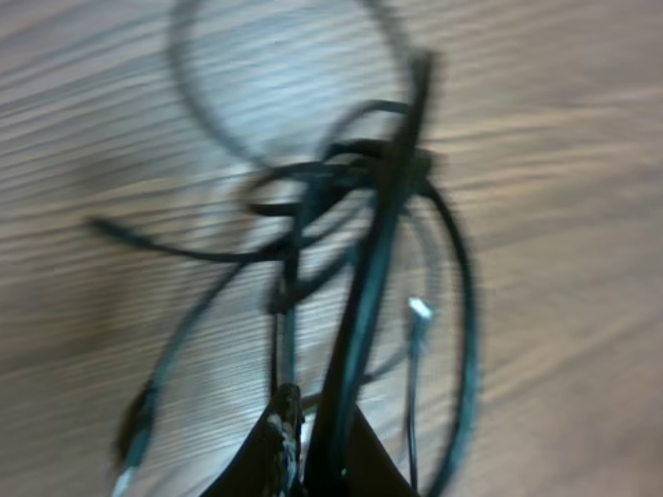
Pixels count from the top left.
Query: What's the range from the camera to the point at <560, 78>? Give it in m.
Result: About 0.293m.
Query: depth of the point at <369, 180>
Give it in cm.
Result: Looks like 26.6cm.
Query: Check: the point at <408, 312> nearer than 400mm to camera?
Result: Yep
